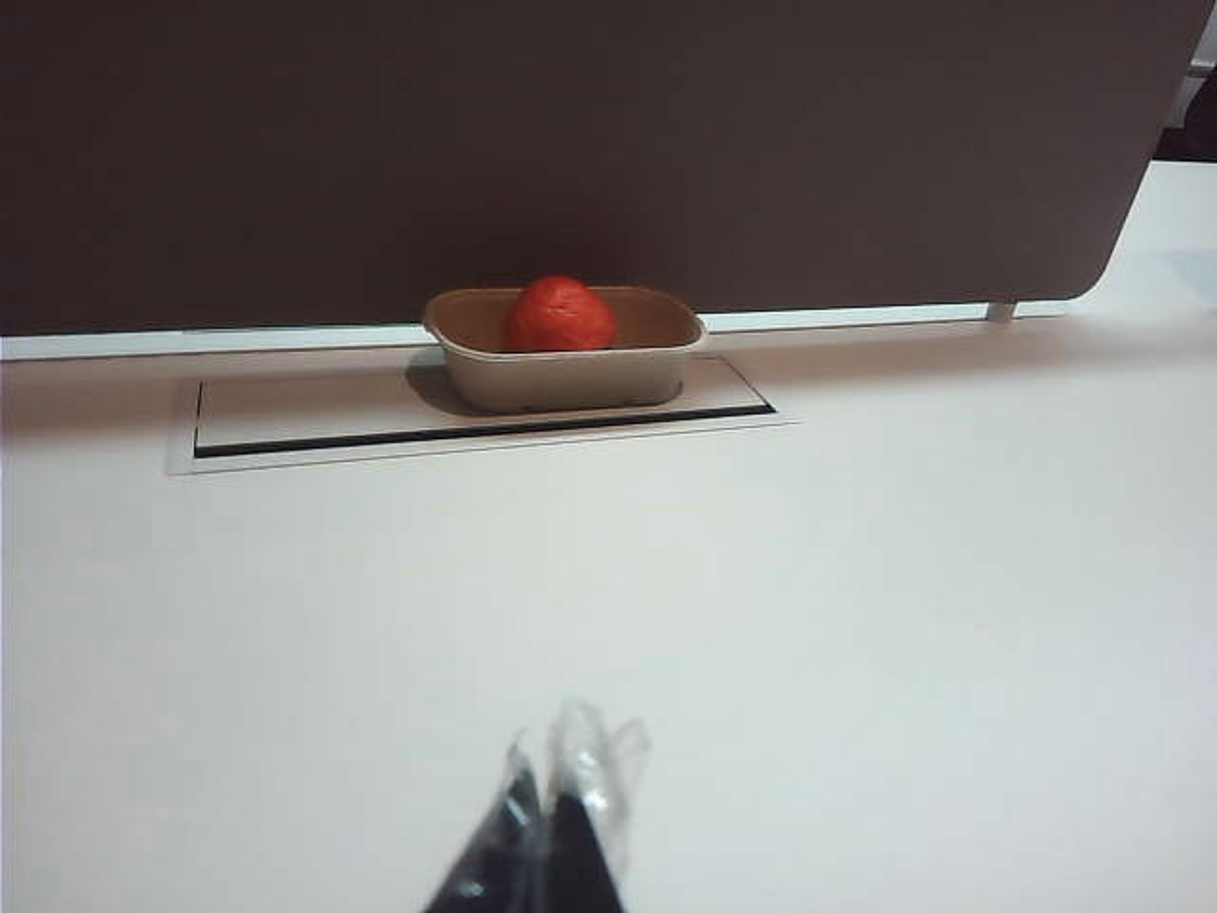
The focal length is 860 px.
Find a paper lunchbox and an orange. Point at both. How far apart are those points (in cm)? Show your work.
Paper lunchbox: at (565, 373), depth ~ 55.3 cm
Orange: at (560, 314), depth ~ 55.0 cm
Offset in the image plane ~ 3.7 cm
Depth offset = 55.3 - 55.0 = 0.3 cm
Straight-line distance = sqrt(offset in the image plane**2 + depth offset**2) = sqrt(3.7**2 + 0.3**2) = 3.7 cm
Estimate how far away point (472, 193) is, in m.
0.58
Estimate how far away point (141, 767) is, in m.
0.32
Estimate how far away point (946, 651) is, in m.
0.42
